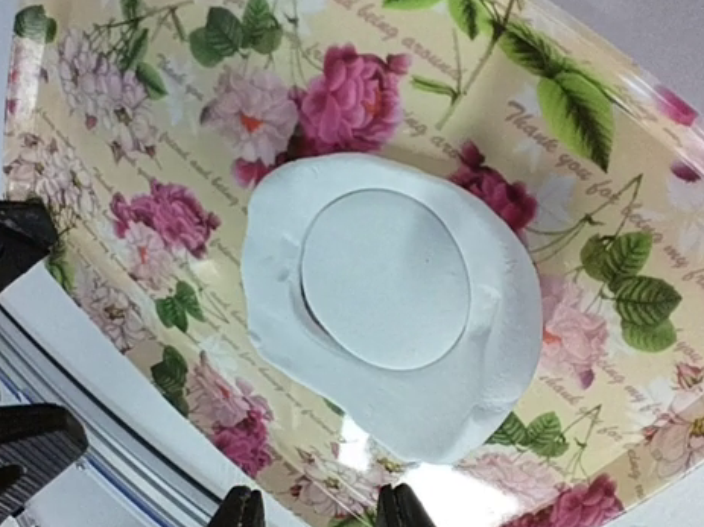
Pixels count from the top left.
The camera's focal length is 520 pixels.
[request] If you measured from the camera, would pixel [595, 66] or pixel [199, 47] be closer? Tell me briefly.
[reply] Pixel [595, 66] is in front.
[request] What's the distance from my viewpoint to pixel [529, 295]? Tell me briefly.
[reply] About 12.6cm.
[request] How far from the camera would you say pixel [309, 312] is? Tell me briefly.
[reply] Roughly 16.7cm from the viewpoint.
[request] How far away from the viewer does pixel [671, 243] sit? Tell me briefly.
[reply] The camera is 11.1cm from pixel [671, 243].
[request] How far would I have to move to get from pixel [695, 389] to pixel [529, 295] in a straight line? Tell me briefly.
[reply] About 5.7cm apart.
